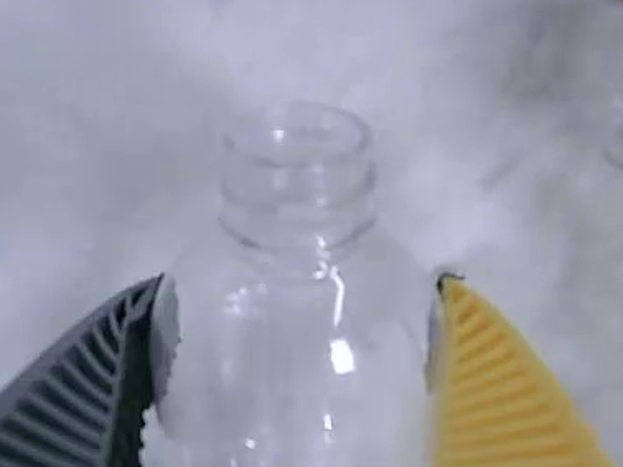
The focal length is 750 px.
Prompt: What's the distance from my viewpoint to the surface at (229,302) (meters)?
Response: 0.143

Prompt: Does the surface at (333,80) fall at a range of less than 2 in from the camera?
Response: no

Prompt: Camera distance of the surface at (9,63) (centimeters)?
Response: 13.0

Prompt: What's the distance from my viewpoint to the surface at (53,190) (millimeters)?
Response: 142

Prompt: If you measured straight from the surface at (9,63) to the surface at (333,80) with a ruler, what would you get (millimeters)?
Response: 59

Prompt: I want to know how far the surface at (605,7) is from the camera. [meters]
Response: 0.134

